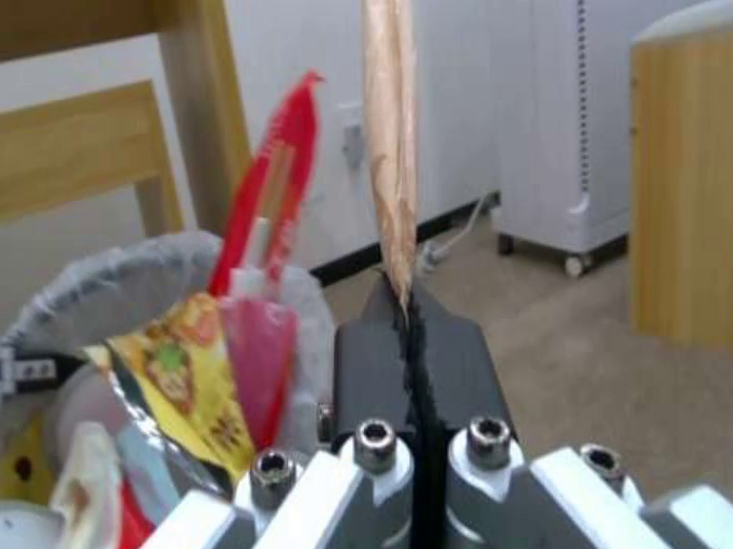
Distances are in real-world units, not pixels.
The direct distance between pixel (571, 150) and pixel (103, 16) works out to 987 mm.
The nearer to the camera, of pixel (421, 318) and pixel (697, 137), is pixel (421, 318).
Between pixel (486, 462) and pixel (243, 409), the nearer to the camera turns out to be pixel (486, 462).
Between pixel (486, 462) and pixel (421, 318), the distance is 41 mm.
The real-world distance between pixel (697, 137) and pixel (413, 304) is approximately 902 mm.
The z-distance from the camera to pixel (413, 304) is 131 mm.
